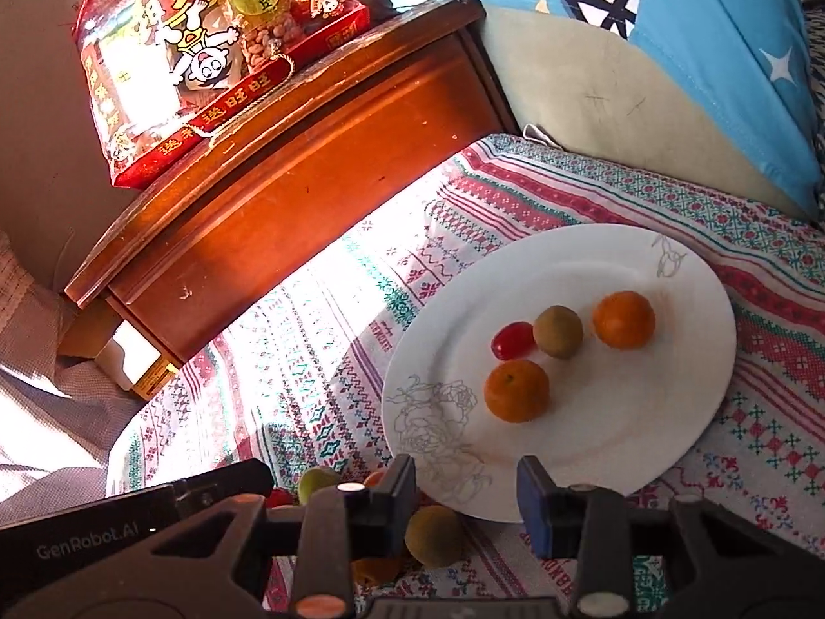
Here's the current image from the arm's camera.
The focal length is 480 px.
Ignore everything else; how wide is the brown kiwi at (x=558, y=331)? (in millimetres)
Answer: Maybe 28 mm.
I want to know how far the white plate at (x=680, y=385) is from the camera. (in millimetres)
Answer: The depth is 208 mm.
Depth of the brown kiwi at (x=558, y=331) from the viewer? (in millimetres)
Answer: About 246 mm.
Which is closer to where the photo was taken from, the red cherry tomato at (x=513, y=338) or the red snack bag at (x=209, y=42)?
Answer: Looks like the red cherry tomato.
